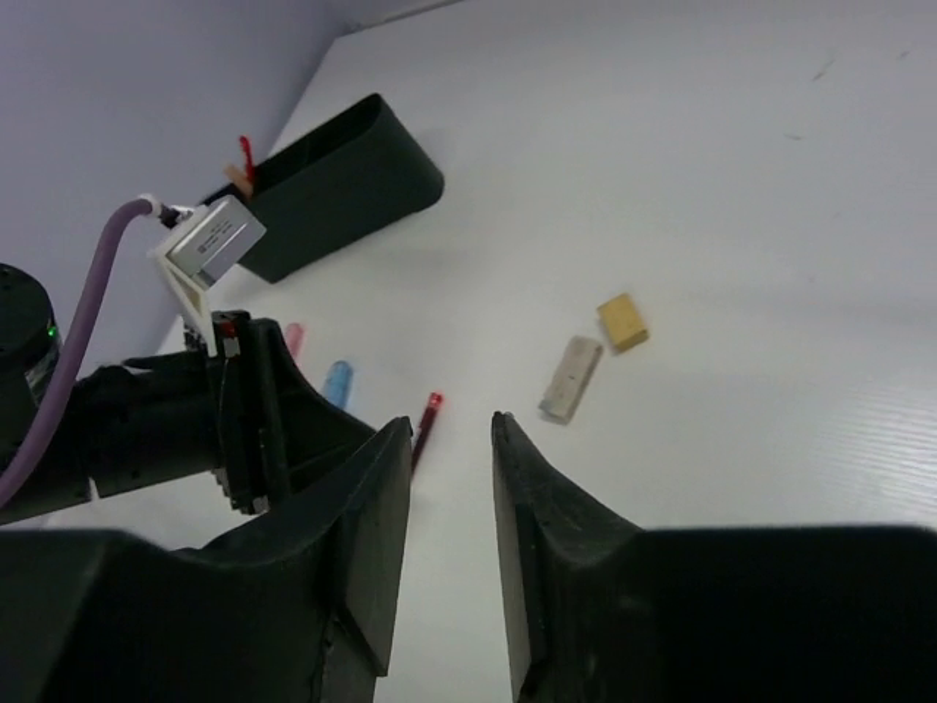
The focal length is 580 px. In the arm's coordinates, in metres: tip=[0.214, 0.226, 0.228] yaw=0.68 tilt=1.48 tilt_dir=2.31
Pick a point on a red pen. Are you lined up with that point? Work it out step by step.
Red pen: pixel (434, 403)
Going straight down, the gripper lands at: (676, 581)
Error right in the image ≈ -0.145 m
Error up in the image ≈ 0.142 m
Image right, in the arm's axes = (cos(yaw), sin(yaw)) = (cos(0.68), sin(0.68)) = (0.778, 0.629)
Image up, in the arm's axes = (-sin(yaw), cos(yaw)) = (-0.629, 0.778)
Move = error right · image right + error up · image up = -0.145 · (0.778, 0.629) + 0.142 · (-0.629, 0.778) = (-0.202, 0.019) m
Target = tip + move = (0.214, 0.226) + (-0.202, 0.019) = (0.012, 0.245) m
Length of the move = √((-0.202)² + 0.019²) = 0.203 m
Lined up (within 0.02 m)? 0.203 ≥ 0.02, so no
